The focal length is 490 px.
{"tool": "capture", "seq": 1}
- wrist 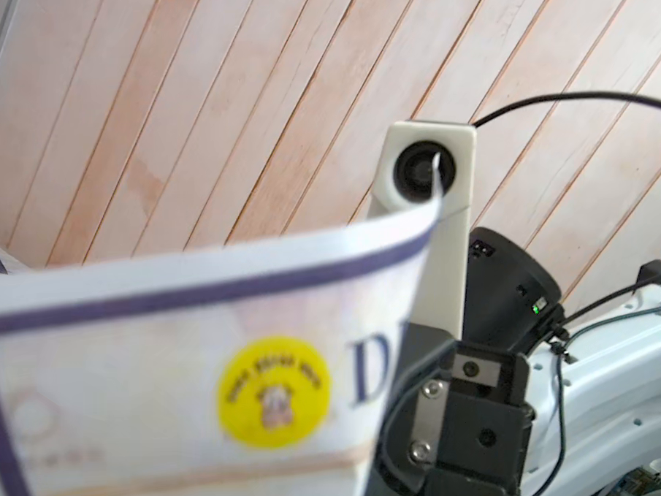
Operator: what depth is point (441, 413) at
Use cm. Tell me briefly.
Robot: About 18 cm from the camera.
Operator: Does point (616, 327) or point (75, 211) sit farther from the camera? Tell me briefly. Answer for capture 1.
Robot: Probably point (75, 211).
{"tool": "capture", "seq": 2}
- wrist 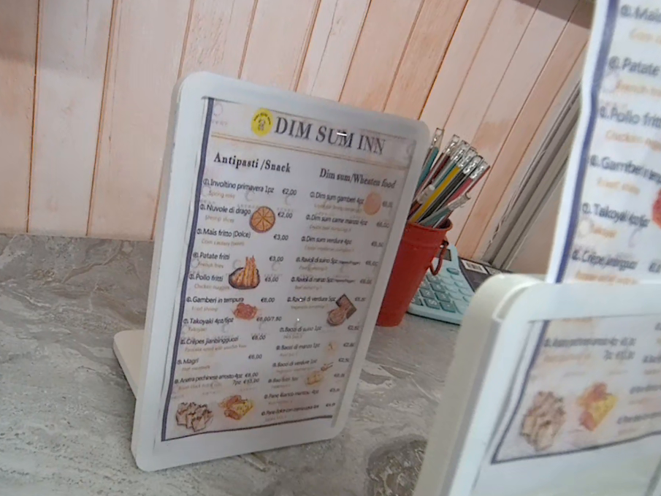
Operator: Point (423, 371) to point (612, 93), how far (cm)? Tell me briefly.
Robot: Estimated: 39 cm.
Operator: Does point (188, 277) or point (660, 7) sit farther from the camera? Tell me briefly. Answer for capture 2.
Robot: Point (188, 277) is further.
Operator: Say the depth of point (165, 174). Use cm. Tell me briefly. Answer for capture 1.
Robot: Close to 70 cm.
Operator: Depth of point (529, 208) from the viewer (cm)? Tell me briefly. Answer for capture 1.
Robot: Point (529, 208) sits about 69 cm away.
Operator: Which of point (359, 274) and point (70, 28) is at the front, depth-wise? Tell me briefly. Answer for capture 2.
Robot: Point (359, 274) is in front.
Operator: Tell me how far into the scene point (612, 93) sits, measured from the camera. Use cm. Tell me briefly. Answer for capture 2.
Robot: Roughly 15 cm from the viewpoint.
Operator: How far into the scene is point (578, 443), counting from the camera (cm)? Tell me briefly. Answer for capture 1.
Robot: Estimated at 35 cm.
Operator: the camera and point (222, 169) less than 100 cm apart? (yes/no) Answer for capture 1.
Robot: yes
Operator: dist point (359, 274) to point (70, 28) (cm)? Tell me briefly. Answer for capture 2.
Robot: Around 34 cm, point to point.
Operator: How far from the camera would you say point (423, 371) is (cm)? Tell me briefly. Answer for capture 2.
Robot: About 51 cm from the camera.
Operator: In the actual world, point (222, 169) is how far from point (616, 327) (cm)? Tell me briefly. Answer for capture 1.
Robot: About 50 cm.
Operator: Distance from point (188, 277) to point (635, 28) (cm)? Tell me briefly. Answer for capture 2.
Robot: Just about 20 cm.
